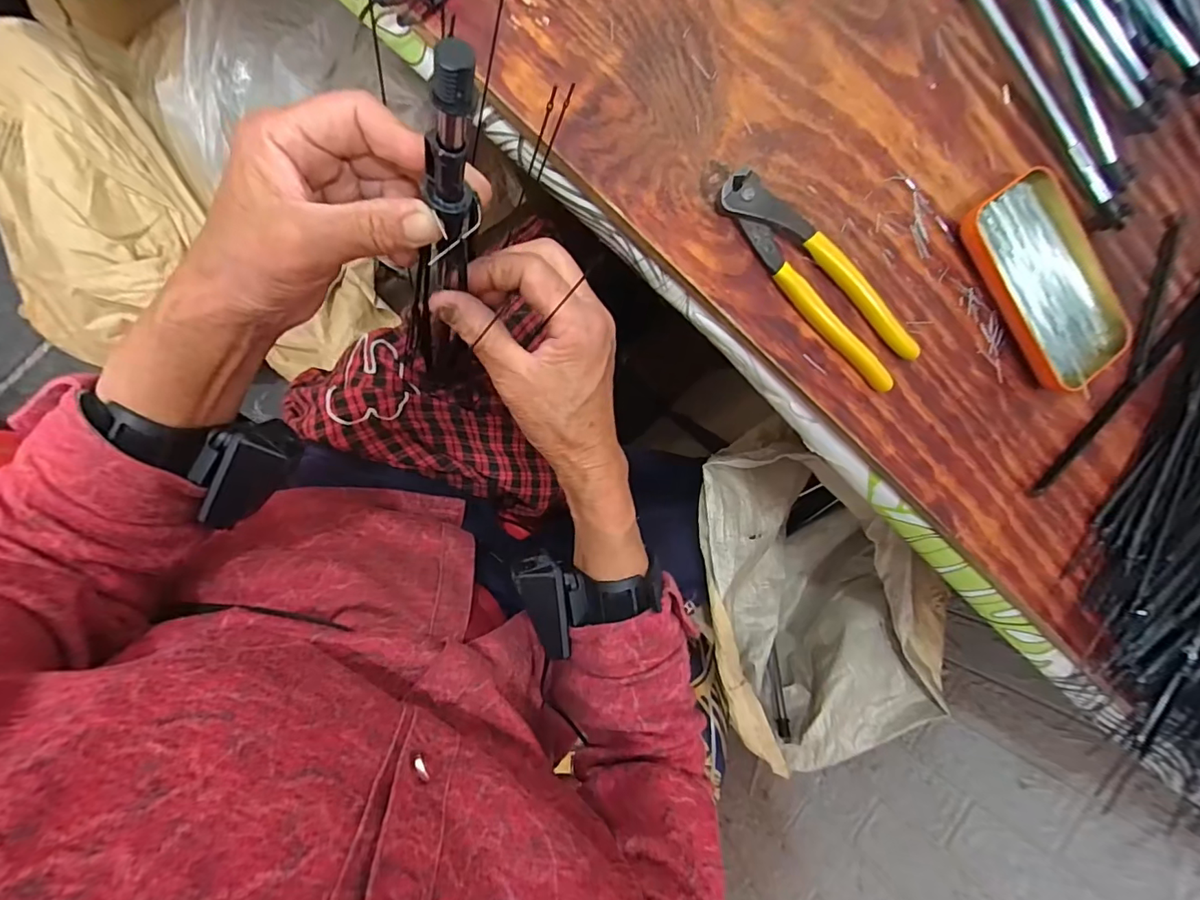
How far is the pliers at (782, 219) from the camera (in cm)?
32.4
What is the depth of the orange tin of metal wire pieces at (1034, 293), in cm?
34.8
